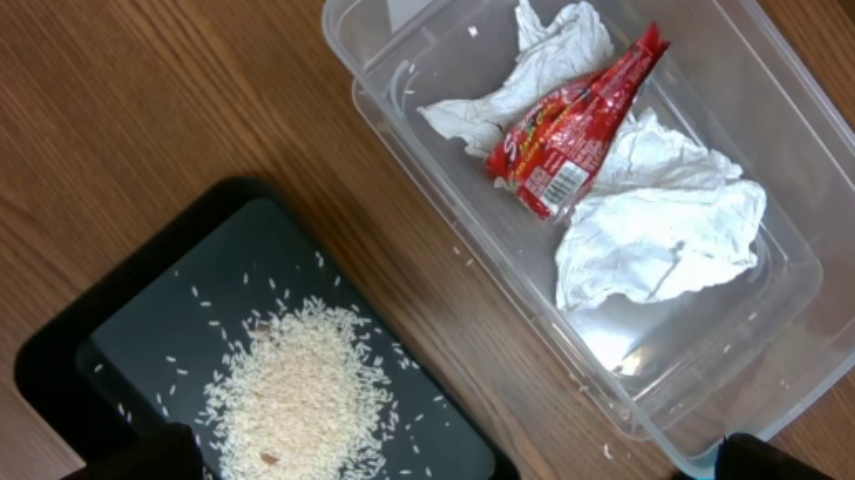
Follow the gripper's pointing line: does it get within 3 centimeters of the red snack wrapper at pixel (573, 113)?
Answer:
No
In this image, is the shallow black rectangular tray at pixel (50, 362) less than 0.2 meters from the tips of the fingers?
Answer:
No
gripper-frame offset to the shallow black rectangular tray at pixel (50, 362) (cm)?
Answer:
25.2 centimeters to the left, then 12.6 centimeters down, then 19.7 centimeters forward
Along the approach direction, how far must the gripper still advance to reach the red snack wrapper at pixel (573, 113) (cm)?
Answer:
Approx. 27.4 centimeters
